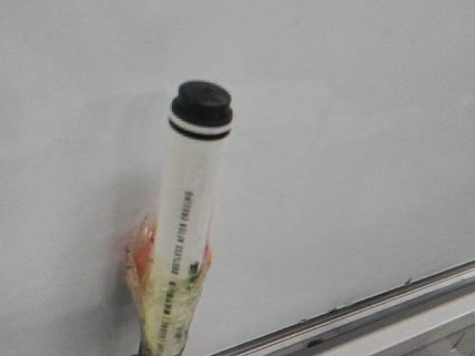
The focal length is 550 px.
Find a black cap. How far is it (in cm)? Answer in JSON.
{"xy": [201, 103], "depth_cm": 12.7}
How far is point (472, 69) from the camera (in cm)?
20.8
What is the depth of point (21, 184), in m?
0.144
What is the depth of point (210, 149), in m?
0.133
